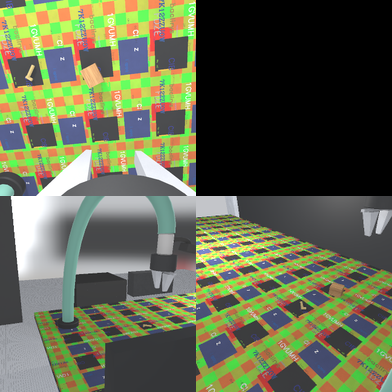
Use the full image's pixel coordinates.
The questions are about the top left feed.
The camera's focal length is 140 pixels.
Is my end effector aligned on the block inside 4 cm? no
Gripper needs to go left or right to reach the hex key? That's left.
